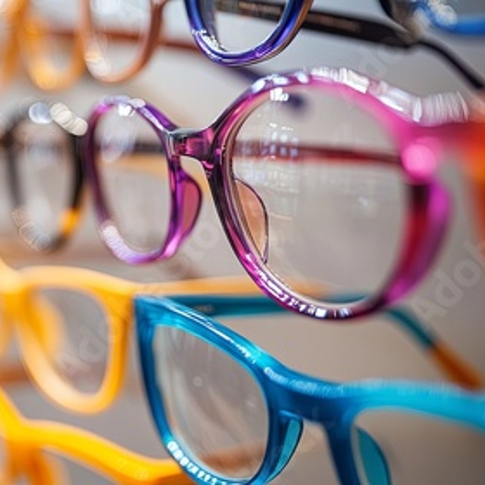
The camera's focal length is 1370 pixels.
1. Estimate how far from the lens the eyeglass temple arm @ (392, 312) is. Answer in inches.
Maybe 13.8 in.
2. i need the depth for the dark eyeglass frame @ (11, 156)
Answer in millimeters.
Its depth is about 471 mm.
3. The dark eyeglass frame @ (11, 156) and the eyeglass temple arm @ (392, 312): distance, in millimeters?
~170 mm
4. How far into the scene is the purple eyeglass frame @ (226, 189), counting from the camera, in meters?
About 0.328 m.
